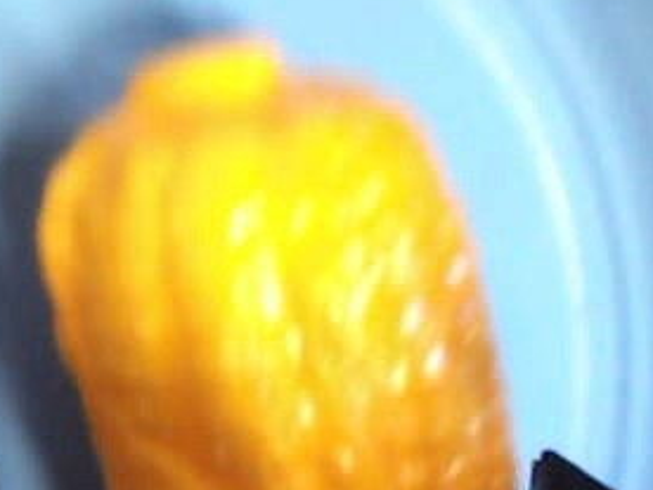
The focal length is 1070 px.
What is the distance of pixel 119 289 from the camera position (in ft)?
0.351

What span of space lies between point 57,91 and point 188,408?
6.2cm

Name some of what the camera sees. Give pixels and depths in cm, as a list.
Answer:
- corn [294,417]: 10.7 cm

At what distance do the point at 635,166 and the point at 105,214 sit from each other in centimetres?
14.0

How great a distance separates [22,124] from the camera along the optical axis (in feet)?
0.482

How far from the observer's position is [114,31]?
0.503ft

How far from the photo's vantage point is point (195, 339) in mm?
105

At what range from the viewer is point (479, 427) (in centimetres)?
11.7

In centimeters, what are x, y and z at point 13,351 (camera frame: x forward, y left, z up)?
(14.7, 4.3, -1.5)

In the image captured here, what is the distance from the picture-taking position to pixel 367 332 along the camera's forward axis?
0.354 feet

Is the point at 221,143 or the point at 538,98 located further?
the point at 538,98

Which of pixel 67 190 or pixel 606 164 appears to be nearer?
pixel 67 190

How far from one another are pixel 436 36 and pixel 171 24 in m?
0.050

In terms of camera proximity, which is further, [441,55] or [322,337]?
[441,55]

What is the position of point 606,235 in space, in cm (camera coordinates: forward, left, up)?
(20.7, -5.3, 0.2)

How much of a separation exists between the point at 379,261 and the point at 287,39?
2.72 inches

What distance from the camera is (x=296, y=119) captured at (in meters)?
0.111

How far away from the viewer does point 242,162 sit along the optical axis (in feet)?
0.347
